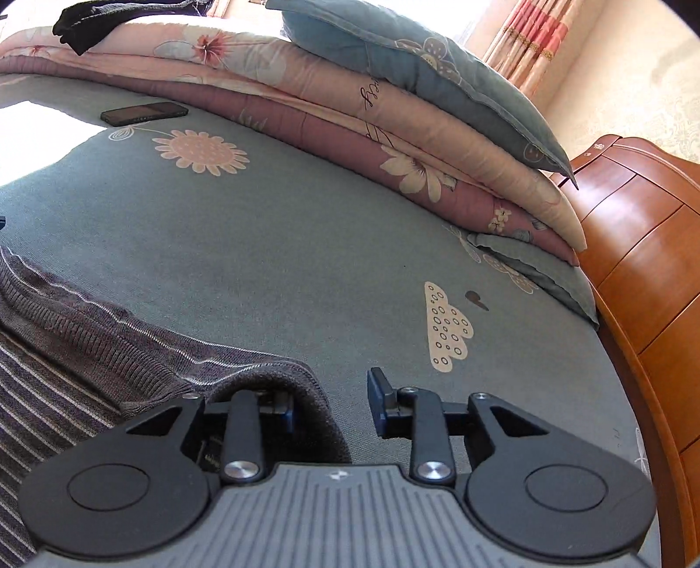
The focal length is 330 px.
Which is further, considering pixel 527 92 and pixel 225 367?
pixel 527 92

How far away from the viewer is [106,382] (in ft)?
0.472

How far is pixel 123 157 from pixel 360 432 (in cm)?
40.1

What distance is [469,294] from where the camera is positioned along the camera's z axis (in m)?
0.419

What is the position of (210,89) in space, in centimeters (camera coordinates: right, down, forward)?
(-25.0, -41.1, 50.0)

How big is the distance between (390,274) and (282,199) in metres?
0.162

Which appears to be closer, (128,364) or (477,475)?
(477,475)

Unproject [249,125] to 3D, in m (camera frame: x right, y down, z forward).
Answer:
(-0.171, -0.335, 0.542)

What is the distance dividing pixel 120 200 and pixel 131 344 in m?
0.186

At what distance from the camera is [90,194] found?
9.60 inches

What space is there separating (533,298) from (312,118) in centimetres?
52.7

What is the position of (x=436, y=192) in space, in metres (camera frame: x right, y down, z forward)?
(0.185, -0.206, 0.581)

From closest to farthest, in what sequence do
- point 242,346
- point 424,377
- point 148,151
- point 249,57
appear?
1. point 242,346
2. point 424,377
3. point 148,151
4. point 249,57

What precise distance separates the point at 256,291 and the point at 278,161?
0.302m

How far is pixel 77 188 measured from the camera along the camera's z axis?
0.786ft

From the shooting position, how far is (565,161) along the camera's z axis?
1.727 ft

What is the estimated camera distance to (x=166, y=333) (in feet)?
0.577

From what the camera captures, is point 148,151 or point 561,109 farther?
point 561,109

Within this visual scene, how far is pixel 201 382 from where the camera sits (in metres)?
0.160

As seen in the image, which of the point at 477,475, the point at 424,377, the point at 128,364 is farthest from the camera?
the point at 424,377

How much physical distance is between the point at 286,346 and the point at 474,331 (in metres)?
0.229

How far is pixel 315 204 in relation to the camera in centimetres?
41.3

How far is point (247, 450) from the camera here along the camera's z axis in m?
0.063
